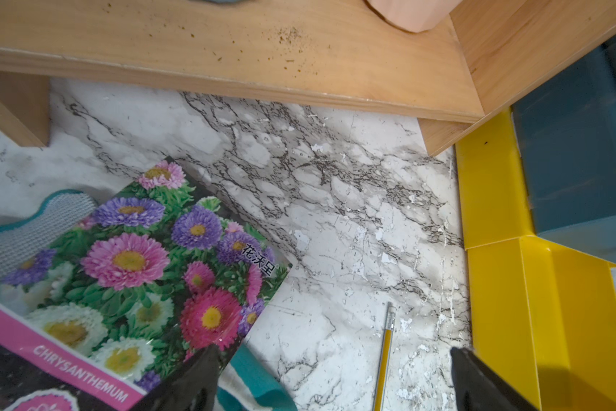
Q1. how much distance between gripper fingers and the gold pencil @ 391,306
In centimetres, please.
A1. 14.7 centimetres.

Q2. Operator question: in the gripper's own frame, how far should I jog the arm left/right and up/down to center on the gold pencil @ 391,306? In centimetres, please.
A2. 5.5 centimetres to the right, 8.3 centimetres down.

